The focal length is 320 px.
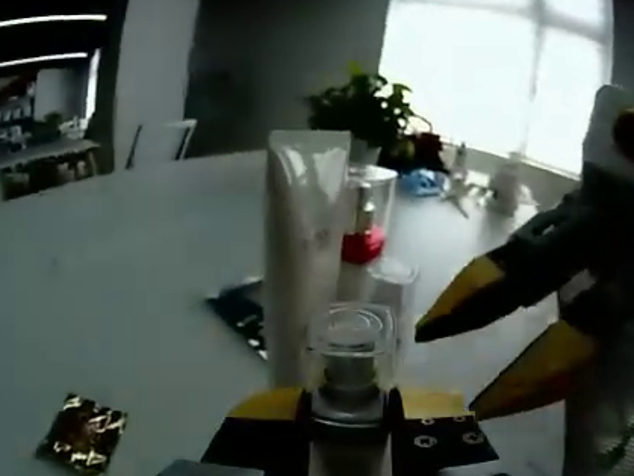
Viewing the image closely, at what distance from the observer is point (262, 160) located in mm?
1158

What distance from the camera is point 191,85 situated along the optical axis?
2877 millimetres

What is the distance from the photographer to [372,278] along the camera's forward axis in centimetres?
16.3

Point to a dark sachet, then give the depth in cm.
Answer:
(236, 309), 31.4 cm

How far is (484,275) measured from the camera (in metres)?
0.126

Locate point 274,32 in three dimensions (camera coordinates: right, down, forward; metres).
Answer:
(-0.402, -1.829, 2.413)

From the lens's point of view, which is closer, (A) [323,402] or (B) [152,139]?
(A) [323,402]

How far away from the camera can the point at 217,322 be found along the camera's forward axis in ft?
0.964

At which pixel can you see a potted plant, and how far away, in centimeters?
(365, 106), 92.1 centimeters

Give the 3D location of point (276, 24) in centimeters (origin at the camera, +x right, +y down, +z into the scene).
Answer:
(-39.2, -190.1, 238.7)

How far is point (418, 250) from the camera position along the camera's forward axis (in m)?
0.502

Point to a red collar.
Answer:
(362,239)

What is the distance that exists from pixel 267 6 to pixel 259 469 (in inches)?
126.58

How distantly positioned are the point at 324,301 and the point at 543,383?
0.103 metres

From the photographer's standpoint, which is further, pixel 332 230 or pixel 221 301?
pixel 221 301

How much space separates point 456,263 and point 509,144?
192.6cm

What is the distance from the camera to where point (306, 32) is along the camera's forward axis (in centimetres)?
230.0

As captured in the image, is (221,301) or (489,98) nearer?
(221,301)

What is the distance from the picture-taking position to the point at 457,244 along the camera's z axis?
0.547 m

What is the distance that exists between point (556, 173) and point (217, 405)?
2.305 m

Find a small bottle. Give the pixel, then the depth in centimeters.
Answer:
[351,355], 8.3 centimeters

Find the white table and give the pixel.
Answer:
[49,287]

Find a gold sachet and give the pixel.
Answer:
(82, 434)
